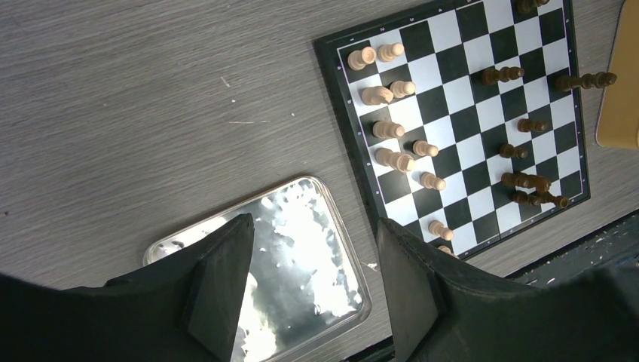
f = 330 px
> Measuring x from the photo's centre, increasing to the right, is the board near (462, 37)'s horizontal error positive or negative?
positive
> Splitting the photo down the middle, which half would be safe to throw away if the part of the board near (462, 37) is needed, left or right?
left
